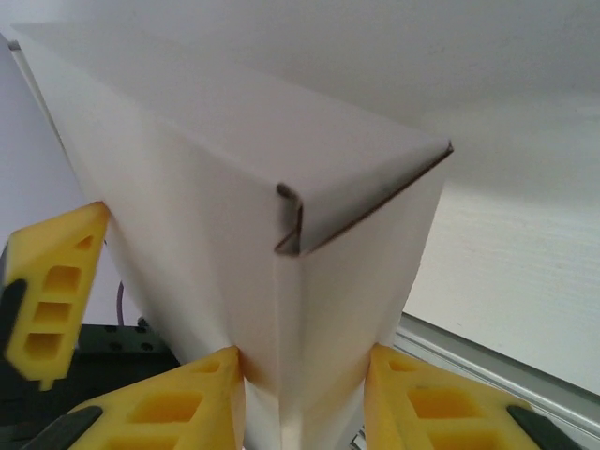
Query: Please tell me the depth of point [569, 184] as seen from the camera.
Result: 94 millimeters.
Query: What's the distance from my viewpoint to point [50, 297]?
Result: 133 millimeters.
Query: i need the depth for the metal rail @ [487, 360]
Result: 206 millimeters.
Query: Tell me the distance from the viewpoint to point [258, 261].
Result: 62 millimeters.
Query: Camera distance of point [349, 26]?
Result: 110 millimeters.
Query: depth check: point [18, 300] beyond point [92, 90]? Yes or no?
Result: Yes.
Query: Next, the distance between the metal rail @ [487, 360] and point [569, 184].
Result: 146 millimeters.
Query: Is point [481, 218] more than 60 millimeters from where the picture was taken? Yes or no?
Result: Yes.
